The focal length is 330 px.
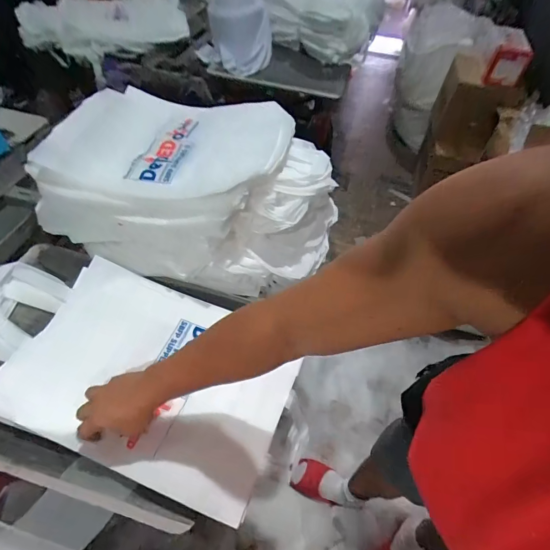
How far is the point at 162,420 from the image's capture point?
0.542 metres

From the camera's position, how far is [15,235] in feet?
2.575

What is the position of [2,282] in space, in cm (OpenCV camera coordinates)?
(-53.8, 1.4, 65.7)

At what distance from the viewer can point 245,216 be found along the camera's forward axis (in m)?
0.635

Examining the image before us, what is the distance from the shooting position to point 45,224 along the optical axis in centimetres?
69.6

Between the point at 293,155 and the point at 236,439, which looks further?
the point at 293,155

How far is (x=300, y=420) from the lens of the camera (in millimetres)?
625

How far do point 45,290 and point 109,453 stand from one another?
36.4 cm

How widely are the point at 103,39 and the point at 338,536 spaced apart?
197.4 centimetres

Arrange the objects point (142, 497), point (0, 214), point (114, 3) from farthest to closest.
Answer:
point (114, 3) > point (0, 214) > point (142, 497)

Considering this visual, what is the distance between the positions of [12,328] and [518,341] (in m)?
0.758

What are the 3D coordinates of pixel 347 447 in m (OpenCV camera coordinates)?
(0.272, 0.648, 1.249)

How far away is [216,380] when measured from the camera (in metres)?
0.425

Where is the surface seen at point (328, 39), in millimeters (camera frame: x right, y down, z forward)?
(231, -1008, 1427)

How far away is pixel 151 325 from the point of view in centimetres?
64.0

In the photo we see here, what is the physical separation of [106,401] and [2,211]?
0.708 metres

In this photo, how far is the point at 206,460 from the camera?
0.511 m

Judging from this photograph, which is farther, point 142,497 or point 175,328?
point 175,328

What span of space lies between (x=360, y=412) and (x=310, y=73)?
1.577 m

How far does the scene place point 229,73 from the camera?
1339 millimetres

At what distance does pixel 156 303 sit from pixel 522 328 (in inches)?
23.53

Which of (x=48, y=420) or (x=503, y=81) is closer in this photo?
(x=48, y=420)

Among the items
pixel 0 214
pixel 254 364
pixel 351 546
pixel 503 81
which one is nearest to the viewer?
pixel 254 364
